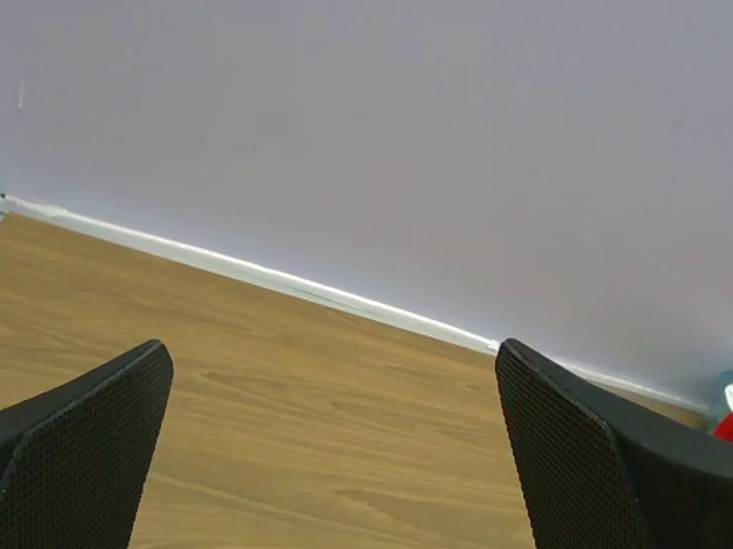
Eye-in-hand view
Input: How far from the camera would you say the point at (590, 185) is? Answer in a sentence.
Output: That's 61.9 centimeters.
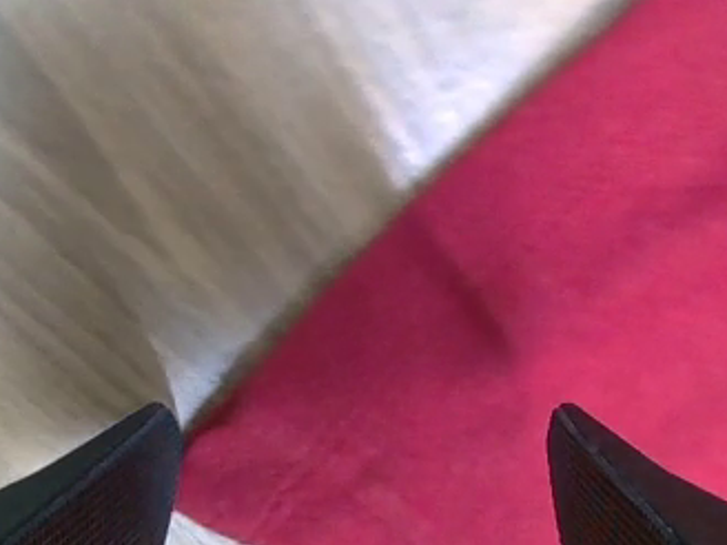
Input: How far from the camera would you say the point at (601, 404) is? Answer in a sentence.
Output: That's 17.0 centimeters.
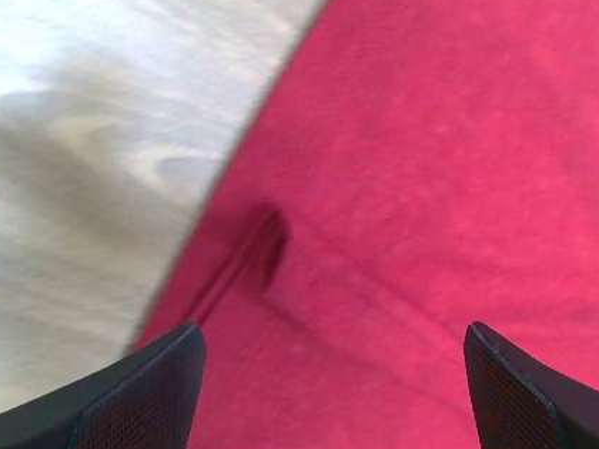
Input: How far from the camera would you say the point at (63, 186) is? Answer in a sentence.
Output: That's 17.3 centimeters.
